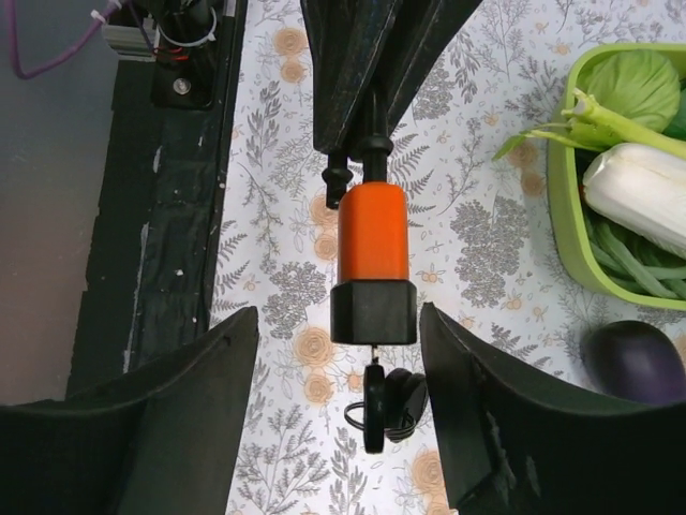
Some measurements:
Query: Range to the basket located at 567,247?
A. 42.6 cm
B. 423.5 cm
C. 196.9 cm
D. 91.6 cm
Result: A
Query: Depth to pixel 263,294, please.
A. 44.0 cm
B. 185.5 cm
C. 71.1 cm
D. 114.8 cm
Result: A
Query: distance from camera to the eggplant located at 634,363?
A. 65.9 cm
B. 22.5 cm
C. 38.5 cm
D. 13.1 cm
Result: C
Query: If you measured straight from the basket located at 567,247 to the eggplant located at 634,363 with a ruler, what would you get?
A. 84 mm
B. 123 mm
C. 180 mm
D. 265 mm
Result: B
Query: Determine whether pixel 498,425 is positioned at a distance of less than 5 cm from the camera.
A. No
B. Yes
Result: A
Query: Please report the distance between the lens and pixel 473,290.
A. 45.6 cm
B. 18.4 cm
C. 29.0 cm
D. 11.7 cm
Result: A
